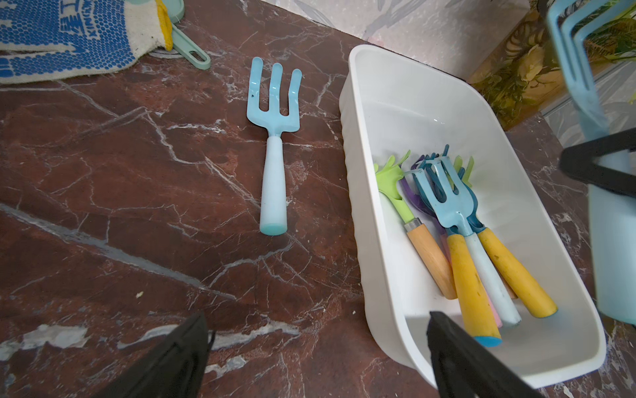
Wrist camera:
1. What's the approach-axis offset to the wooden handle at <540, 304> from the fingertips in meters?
around 0.104m
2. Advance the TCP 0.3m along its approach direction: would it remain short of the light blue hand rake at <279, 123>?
no
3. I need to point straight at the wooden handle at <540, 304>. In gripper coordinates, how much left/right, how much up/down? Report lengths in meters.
right 0.243m and down 0.118m
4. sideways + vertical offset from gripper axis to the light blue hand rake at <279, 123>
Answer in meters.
left 0.045m and up 0.041m
